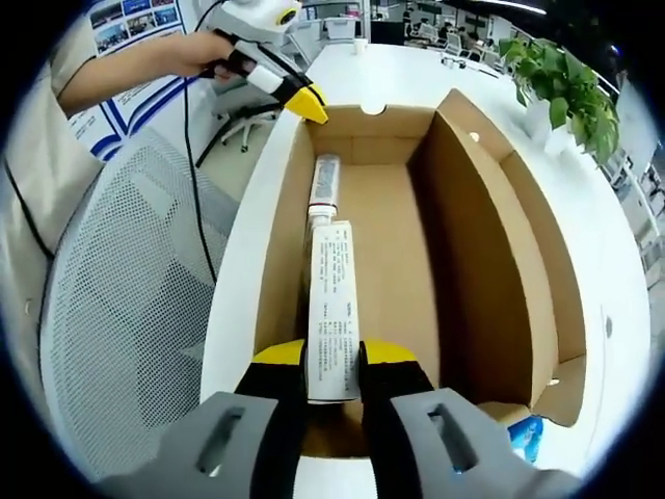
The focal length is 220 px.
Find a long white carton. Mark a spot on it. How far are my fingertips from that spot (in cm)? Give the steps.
Where the fingertips would meet: pixel (351, 335), depth ≈ 12.8 cm
Long white carton: pixel (334, 337), depth ≈ 10.9 cm
Forward = object depth - fingertip depth = 10.9 - 12.8 = -1.9 cm
Right of the fingertips ≈ -1.1 cm
Down from the fingertips ≈ -0.7 cm
Distance = sqrt(forward^2 + right^2 + down^2) = sqrt((-1.9)^2 + (-1.1)^2 + (-0.7)^2) = 2.3 cm
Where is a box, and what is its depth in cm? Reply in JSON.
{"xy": [474, 290], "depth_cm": 14.6}
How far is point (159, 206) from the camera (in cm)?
17.4
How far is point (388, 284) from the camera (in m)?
0.19
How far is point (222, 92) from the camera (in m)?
1.38
